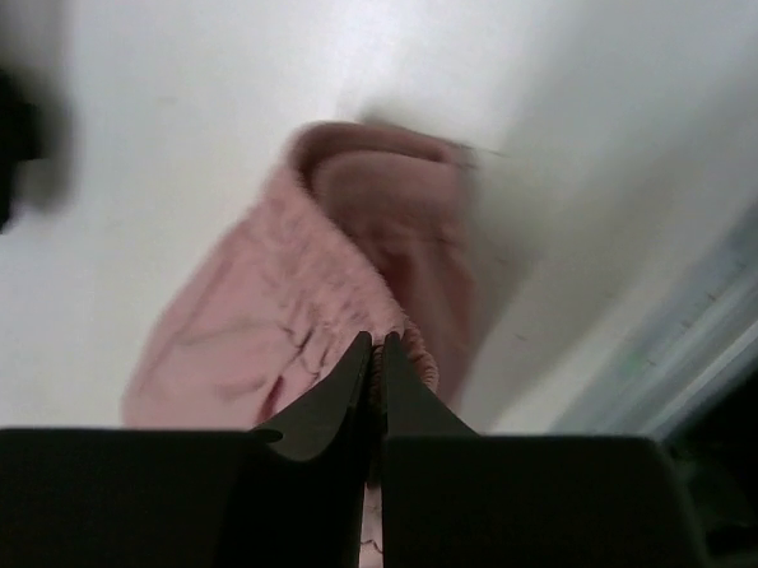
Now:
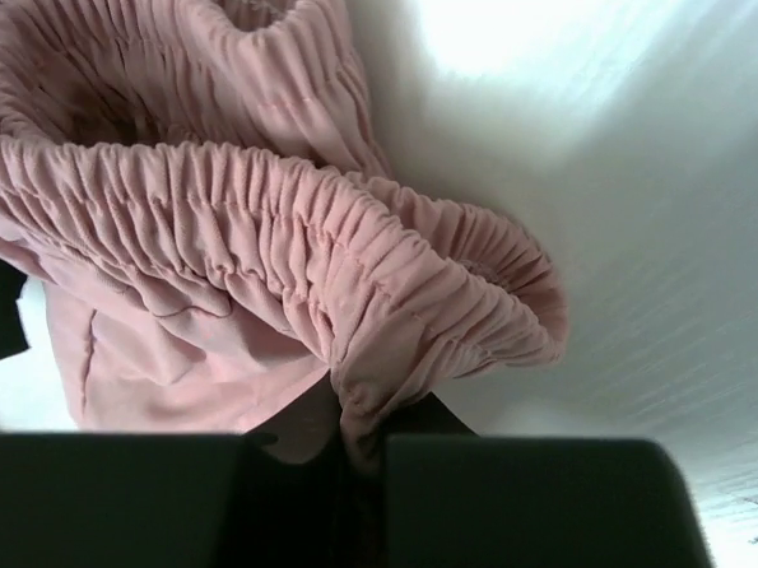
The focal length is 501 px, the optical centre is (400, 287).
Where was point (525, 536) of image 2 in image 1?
on the gripper
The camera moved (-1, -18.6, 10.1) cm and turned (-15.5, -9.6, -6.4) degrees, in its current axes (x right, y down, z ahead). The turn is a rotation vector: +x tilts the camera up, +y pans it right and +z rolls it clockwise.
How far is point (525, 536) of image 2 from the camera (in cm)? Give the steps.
In image 1: it moves with the camera, so can't triangulate
Depth by eye ≈ 2.9 cm
